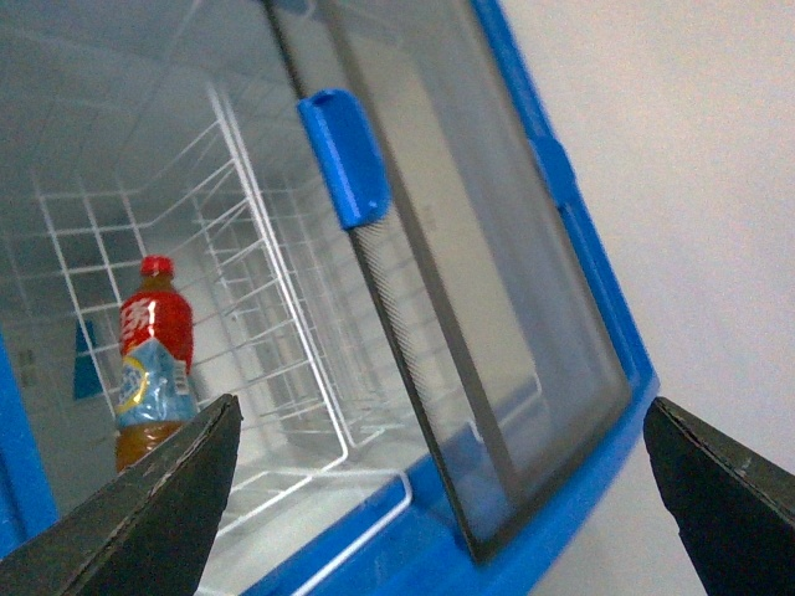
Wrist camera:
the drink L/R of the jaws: left
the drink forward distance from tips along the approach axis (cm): 25
